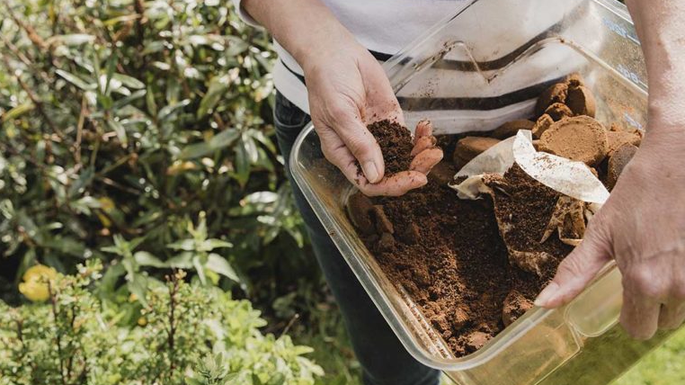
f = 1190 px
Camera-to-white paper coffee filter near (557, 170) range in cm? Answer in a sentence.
From the lens, the white paper coffee filter near (557, 170) is about 91.9 centimeters away.

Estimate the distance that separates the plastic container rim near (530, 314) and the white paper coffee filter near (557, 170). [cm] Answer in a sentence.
Measured in 3D, the distance from the plastic container rim near (530, 314) to the white paper coffee filter near (557, 170) is 12.9 centimeters.

